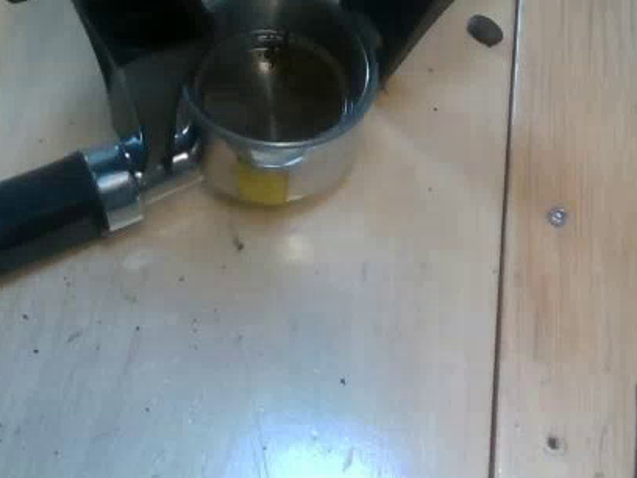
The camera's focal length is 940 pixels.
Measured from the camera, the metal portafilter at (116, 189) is 10.7 inches away.
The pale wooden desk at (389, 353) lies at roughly 11.1 inches from the camera.
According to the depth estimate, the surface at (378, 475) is 10.5 inches from the camera.
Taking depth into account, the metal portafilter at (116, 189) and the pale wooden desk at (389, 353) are 3.7 inches apart.
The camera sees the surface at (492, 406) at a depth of 10.9 inches.
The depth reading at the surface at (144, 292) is 11.2 inches.
